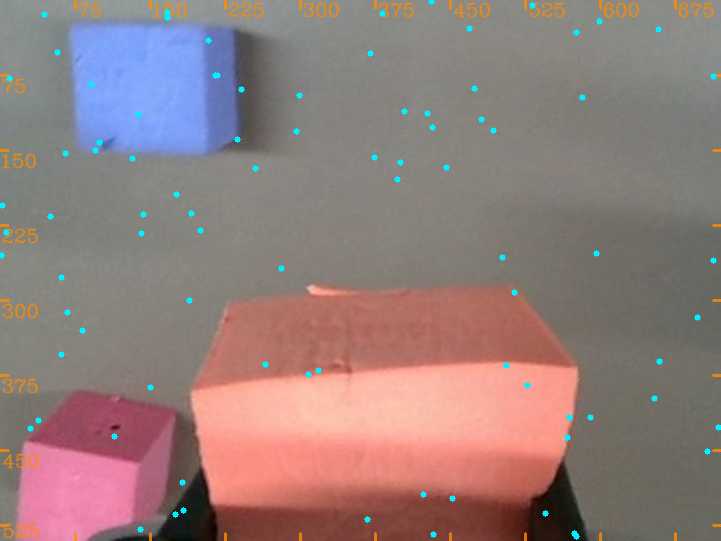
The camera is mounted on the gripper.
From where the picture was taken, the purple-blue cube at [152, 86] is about 384 mm away.
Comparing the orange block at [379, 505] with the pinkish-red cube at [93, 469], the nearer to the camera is the orange block.
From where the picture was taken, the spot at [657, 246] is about 440 mm away.
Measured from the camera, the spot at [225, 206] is 459 mm away.
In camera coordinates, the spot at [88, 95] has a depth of 389 mm.
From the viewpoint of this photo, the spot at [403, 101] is 432 mm away.
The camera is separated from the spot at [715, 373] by 457 mm.
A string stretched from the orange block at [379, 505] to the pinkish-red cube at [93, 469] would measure 346 mm.
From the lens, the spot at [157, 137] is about 392 mm away.
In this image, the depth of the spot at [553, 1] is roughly 408 mm.
